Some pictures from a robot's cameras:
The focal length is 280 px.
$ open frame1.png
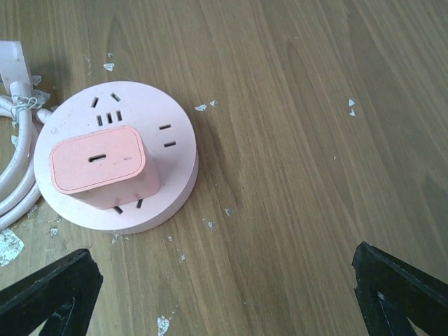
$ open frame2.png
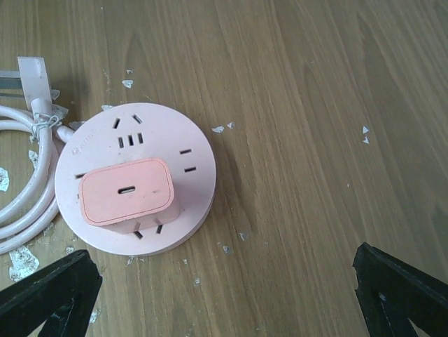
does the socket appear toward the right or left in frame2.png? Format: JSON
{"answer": "left"}

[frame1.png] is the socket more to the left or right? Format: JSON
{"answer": "left"}

